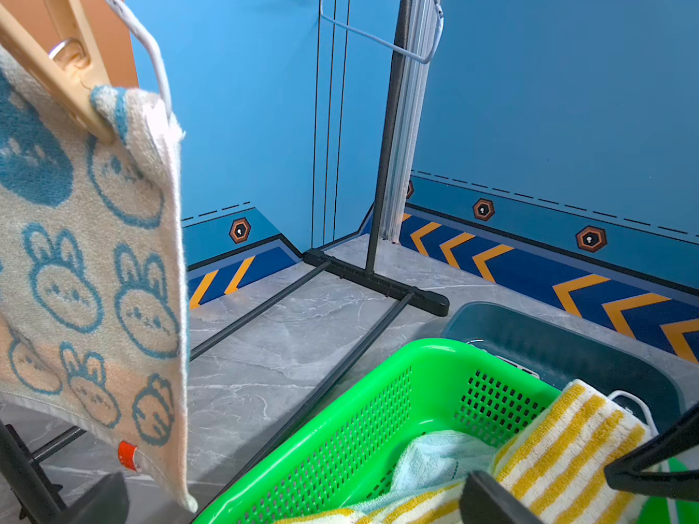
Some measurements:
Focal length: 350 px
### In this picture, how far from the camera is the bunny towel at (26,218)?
approx. 18.5 cm

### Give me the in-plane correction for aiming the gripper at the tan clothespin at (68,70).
left by 8.2 cm / up by 9.9 cm

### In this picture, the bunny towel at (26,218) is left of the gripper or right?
left

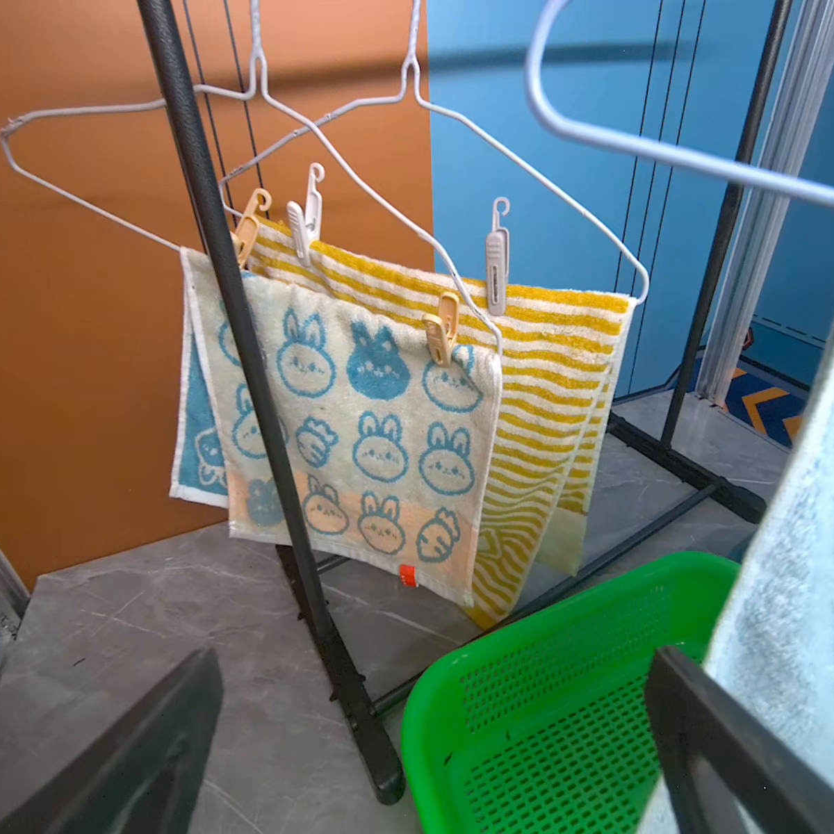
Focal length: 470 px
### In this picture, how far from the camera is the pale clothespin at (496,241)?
approx. 32.8 cm

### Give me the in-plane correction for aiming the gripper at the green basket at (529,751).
right by 8.2 cm / down by 36.4 cm

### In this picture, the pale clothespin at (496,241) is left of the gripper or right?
right

